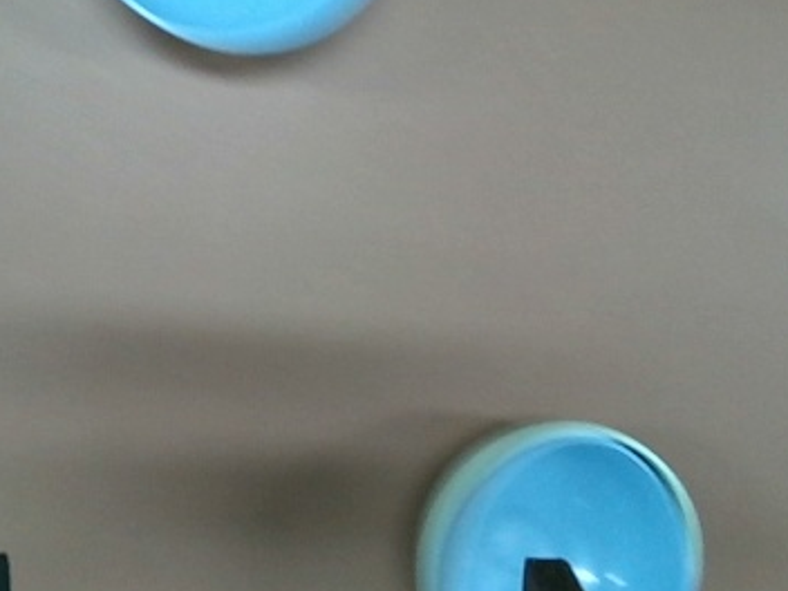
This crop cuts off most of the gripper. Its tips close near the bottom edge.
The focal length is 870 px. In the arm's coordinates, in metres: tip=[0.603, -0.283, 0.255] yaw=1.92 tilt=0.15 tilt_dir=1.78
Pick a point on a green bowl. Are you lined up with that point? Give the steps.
Green bowl: pixel (433, 547)
Where the gripper would land: (222, 319)
Offset right in the picture ≈ 0.090 m
Offset up in the picture ≈ -0.101 m
Picture right, in the arm's axes = (cos(yaw), sin(yaw)) = (cos(1.92), sin(1.92)) = (-0.342, 0.940)
Picture up, in the arm's axes = (-sin(yaw), cos(yaw)) = (-0.940, -0.342)
Move = offset right * picture right + offset up * picture up = 0.090 * (-0.342, 0.940) + (-0.101) * (-0.940, -0.342) = (0.064, 0.119) m
Target = tip + move = (0.603, -0.283) + (0.064, 0.119) = (0.667, -0.164) m
Distance to move = sqrt(0.064^2 + 0.119^2) = 0.135 m
Lined up (within 0.02 m)? 0.135 >= 0.02, so no
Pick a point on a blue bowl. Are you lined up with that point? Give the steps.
Blue bowl: pixel (587, 529)
Where the gripper would land: (222, 319)
Offset right in the picture ≈ 0.184 m
Offset up in the picture ≈ -0.117 m
Picture right, in the arm's axes = (cos(yaw), sin(yaw)) = (cos(1.92), sin(1.92)) = (-0.342, 0.940)
Picture up, in the arm's axes = (-sin(yaw), cos(yaw)) = (-0.940, -0.342)
Move = offset right * picture right + offset up * picture up = 0.184 * (-0.342, 0.940) + (-0.117) * (-0.940, -0.342) = (0.047, 0.213) m
Target = tip + move = (0.603, -0.283) + (0.047, 0.213) = (0.650, -0.070) m
Distance to move = sqrt(0.047^2 + 0.213^2) = 0.218 m
Lined up (within 0.02 m)? 0.218 >= 0.02, so no
